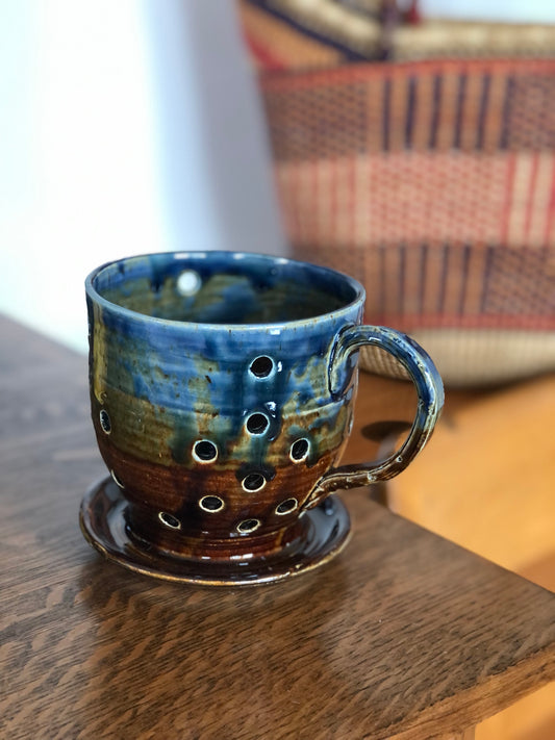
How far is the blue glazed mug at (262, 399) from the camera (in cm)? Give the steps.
Edges: (89, 403), (444, 403)
Physical size: about 14.4 cm
Size in the image = 444 - 89 = 355 px
Focal length: about 840 px
Depth = focal length * physical size / size in the image = 840 * 14.4 / 355 = 34.1 cm
